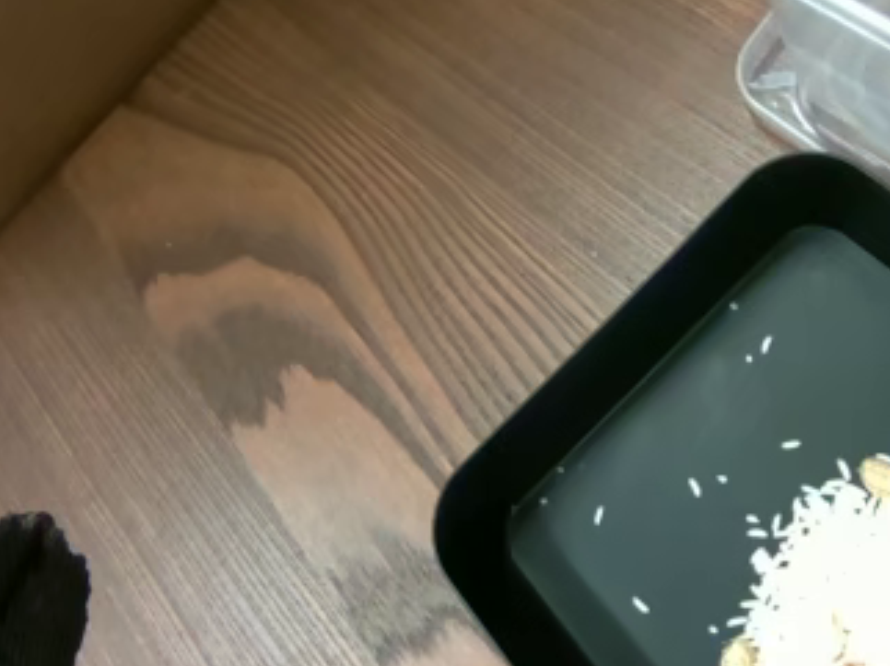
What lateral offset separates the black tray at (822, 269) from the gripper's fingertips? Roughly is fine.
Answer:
Right by 110 mm
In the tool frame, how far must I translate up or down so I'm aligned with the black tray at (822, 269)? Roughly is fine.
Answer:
Down by 76 mm
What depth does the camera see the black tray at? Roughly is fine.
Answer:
Approximately 319 mm
